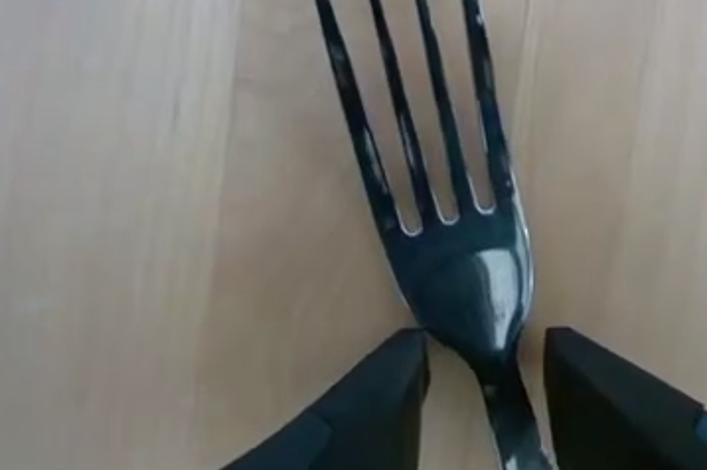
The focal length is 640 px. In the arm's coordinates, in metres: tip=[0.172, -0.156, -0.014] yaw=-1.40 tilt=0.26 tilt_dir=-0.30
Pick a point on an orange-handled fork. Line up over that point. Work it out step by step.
Orange-handled fork: at (474, 283)
Going straight down, the gripper lands at: (479, 353)
Error right in the picture ≈ -0.003 m
Error up in the picture ≈ 0.014 m
Picture right, in the arm's axes = (cos(yaw), sin(yaw)) = (cos(-1.40), sin(-1.40)) = (0.170, -0.985)
Picture up, in the arm's axes = (-sin(yaw), cos(yaw)) = (0.985, 0.170)
Move = error right × picture right + error up × picture up = -0.003 × (0.170, -0.985) + 0.014 × (0.985, 0.170) = (0.013, 0.005) m
Target = tip + move = (0.172, -0.156) + (0.013, 0.005) = (0.185, -0.151) m
Distance to move = √(0.013² + 0.005²) = 0.014 m
Lined up to begin with (within 0.02 m)? 0.014 < 0.02, so yes
